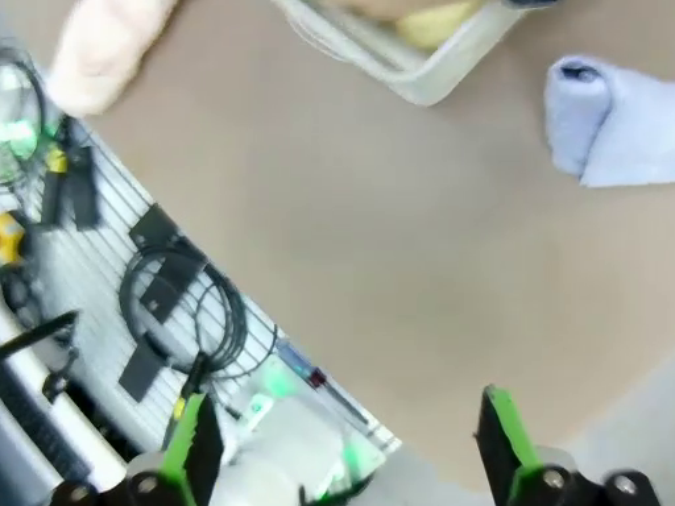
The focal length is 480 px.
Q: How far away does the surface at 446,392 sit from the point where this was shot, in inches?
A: 19.7
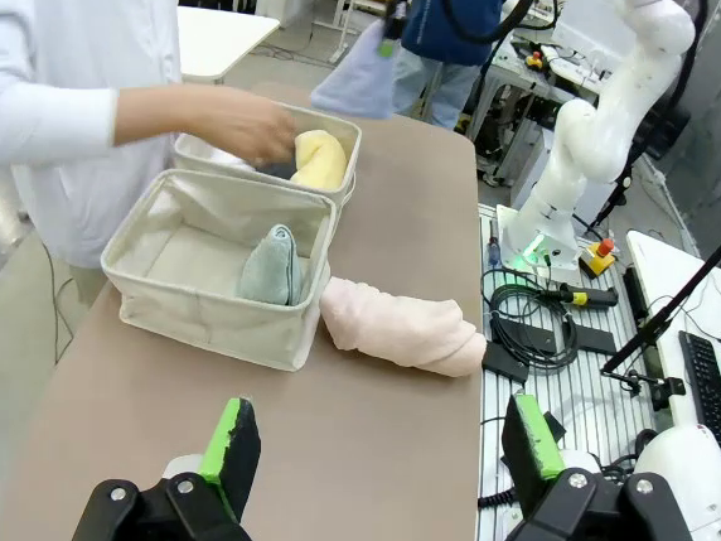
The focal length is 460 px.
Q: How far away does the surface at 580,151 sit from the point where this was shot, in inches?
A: 34.0
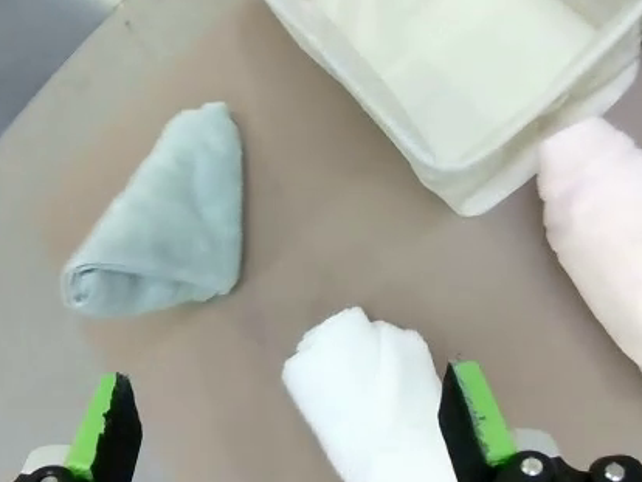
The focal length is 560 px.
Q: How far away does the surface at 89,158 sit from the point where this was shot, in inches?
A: 23.7
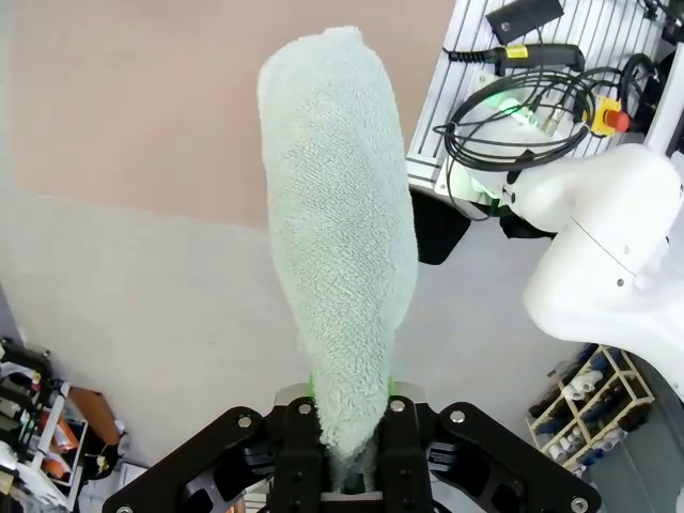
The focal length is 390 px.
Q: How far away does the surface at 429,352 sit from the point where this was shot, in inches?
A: 84.7
